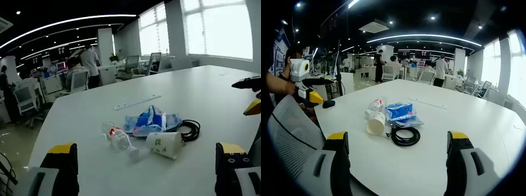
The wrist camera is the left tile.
Tell me the distance from the viewpoint to the surface at (x=81, y=95). (Unit: cm)
98.3 centimeters.
Estimate depth: the surface at (x=73, y=81). (Unit: cm)
187.2 centimeters.
So how far away from us is the tipped white paper cup located at (x=164, y=144) in this picture? (Unit: cm)
27.0 centimeters.
Compute the depth difference, the white table located at (x=197, y=81) minus the white strip located at (x=137, y=102). (Unit: cm)
22.7 centimeters.
How far into the scene is the surface at (x=177, y=86), counting from the camera? (Unit: cm)
84.9 centimeters.
Of the blue tissue pack located at (x=150, y=121) and the surface at (x=194, y=35), which one is farther from the camera?
The surface at (x=194, y=35).
What's the distance from my viewpoint to the surface at (x=136, y=62)? (Unit: cm)
305.0 centimeters.
